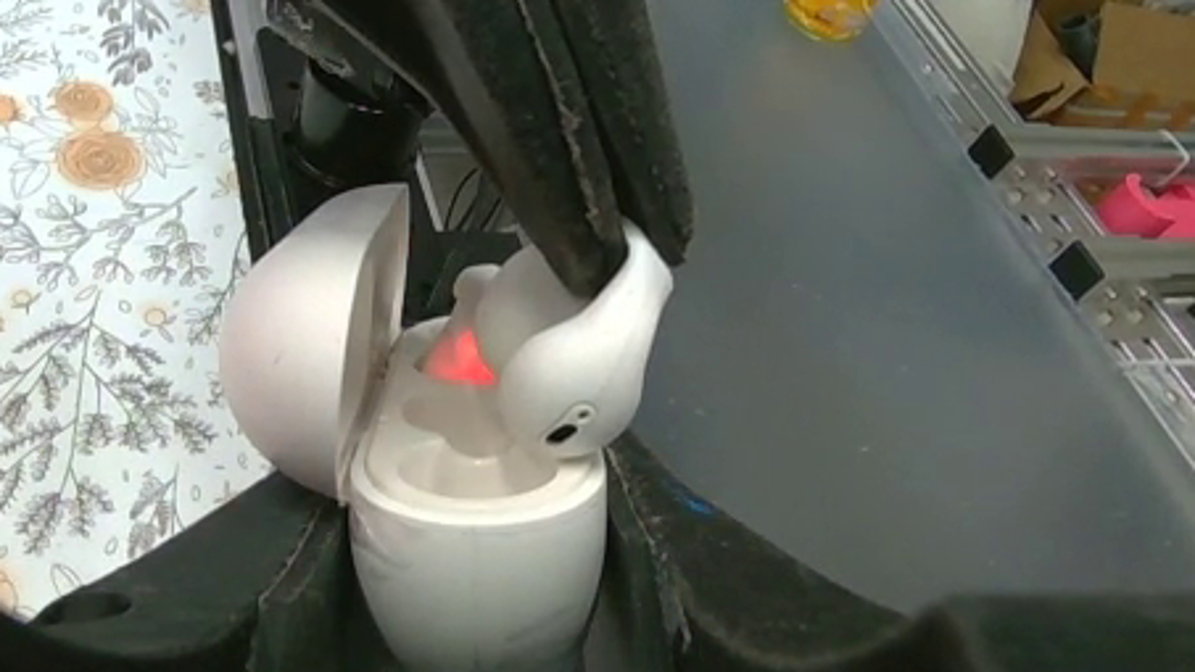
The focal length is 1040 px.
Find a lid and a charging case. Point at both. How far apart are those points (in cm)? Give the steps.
Lid: at (312, 320), depth ≈ 9.2 cm
Charging case: at (476, 528), depth ≈ 8.6 cm
Offset in the image plane ≈ 2.2 cm
Depth offset = 9.2 − 8.6 = 0.6 cm
Straight-line distance = √(offset in the image plane² + depth offset²) = √(2.2² + 0.6²) = 2.3 cm
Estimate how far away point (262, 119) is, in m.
0.545
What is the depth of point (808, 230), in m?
0.624
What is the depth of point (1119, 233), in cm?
72.8
